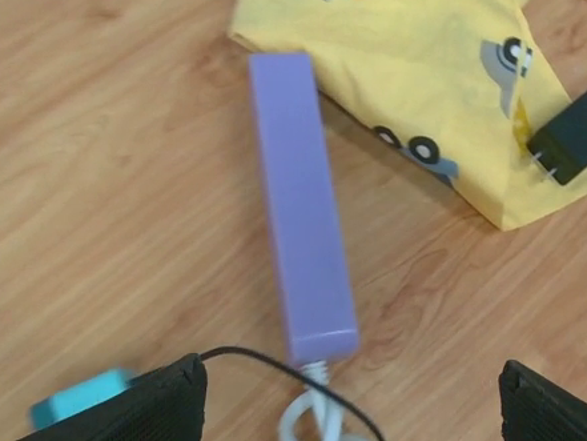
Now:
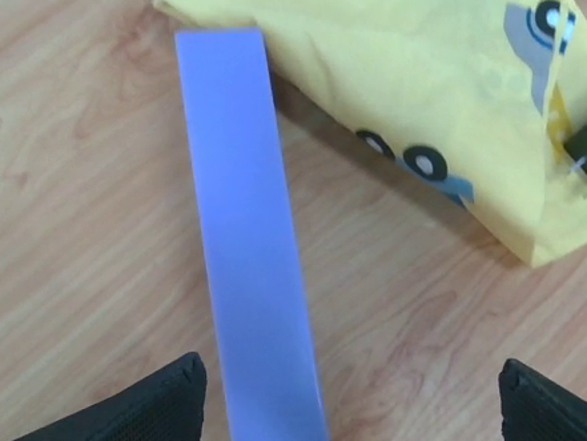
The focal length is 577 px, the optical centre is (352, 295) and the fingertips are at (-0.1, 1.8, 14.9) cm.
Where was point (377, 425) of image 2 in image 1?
[388, 345]
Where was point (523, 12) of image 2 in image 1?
[494, 46]
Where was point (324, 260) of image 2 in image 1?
[348, 224]
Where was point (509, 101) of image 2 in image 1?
[484, 108]
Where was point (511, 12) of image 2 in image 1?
[485, 46]
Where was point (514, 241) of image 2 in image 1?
[489, 211]
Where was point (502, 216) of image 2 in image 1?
[479, 191]
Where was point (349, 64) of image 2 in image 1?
[369, 79]
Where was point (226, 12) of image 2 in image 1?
[284, 42]
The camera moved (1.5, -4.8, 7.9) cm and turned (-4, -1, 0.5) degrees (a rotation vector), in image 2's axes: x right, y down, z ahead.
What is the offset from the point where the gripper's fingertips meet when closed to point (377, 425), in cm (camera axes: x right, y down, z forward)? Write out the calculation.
Same point in image 1: (388, 345)
Lens distortion: small
Without the rotation = (388, 345) rotated by (4, 1, -0.5) degrees = (398, 304)
Disparity in y = 304 - 425 = -121 px
Pixels from centre = 304 - 295 = 9 px
Depth = (focal length * move down - pixels from centre * move ahead) / disparity = (577 * (-4.8) - 9 * 7.9) / (-121) = (-2769.6 - 71.1) / (-121) = -2840.7 / (-121) = 23.5 cm
Right of the camera = (x - centre x) * depth / focal length = (377 - 352) * 23.5 / 577 = 1.0 cm
Down from the camera = (y - centre y) * depth / focal length = (425 - 295) * 23.5 / 577 = 5.3 cm
Offset = (right, down, depth) - fingertips = (1.0, 5.3, 23.5) - (-0.1, 1.8, 14.9) = (1.1, 3.5, 8.6) cm
Between the fingers? no
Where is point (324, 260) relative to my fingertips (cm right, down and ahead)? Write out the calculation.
Same point in image 1: (348, 224)
Lens distortion: small
Without the rotation = (348, 224) rotated by (4, 1, -0.5) degrees = (357, 183)
Disparity in y = 183 - 260 = -77 px
Pixels from centre = 183 - 295 = -112 px
Depth = (focal length * move down - pixels from centre * move ahead) / disparity = (577 * (-4.8) - (-112) * 7.9) / (-77) = (-2769.6 - (-884.8)) / (-77) = -1884.8 / (-77) = 24.5 cm
Right of the camera = (x - centre x) * depth / focal length = (324 - 352) * 24.5 / 577 = -1.2 cm
Down from the camera = (y - centre y) * depth / focal length = (260 - 295) * 24.5 / 577 = -1.5 cm
Offset = (right, down, depth) - fingertips = (-1.2, -1.5, 24.5) - (-0.1, 1.8, 14.9) = (-1.1, -3.3, 9.6) cm
Between the fingers? no
